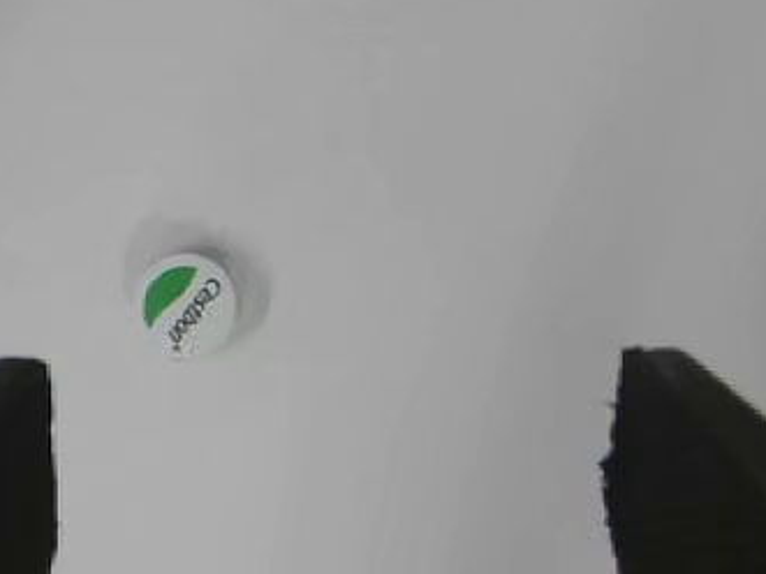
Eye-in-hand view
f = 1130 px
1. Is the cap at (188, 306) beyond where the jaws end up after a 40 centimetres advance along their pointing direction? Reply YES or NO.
NO
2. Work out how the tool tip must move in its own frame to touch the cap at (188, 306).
4.1 centimetres left; 9.1 centimetres down; 18.8 centimetres forward
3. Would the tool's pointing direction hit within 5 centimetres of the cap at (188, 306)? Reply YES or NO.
NO
